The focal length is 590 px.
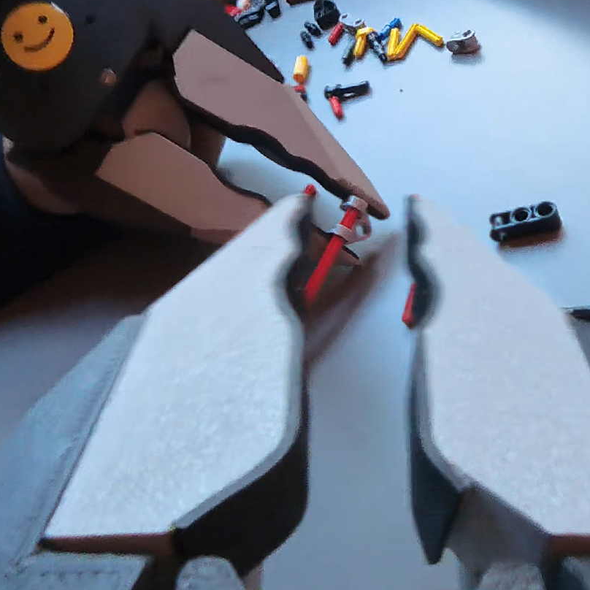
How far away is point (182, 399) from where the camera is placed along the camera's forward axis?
0.273 feet

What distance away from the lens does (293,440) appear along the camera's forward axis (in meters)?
0.08

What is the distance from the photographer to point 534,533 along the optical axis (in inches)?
2.48

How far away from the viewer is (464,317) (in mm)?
93

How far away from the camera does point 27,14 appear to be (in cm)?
22.3

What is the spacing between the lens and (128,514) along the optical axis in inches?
2.74

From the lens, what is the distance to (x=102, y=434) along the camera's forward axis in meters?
0.08

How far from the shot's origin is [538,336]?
0.289 ft
